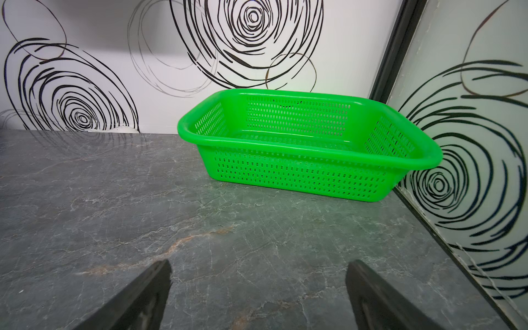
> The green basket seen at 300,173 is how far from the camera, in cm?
It's roughly 26.8 centimetres from the lens.
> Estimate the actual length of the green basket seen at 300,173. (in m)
Roughly 0.347 metres.
